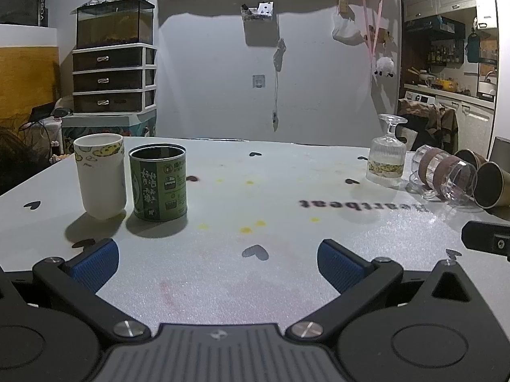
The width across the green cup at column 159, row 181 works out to 6.8 cm.
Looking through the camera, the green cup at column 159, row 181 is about 35.4 cm away.
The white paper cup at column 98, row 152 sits 32.9 cm from the camera.
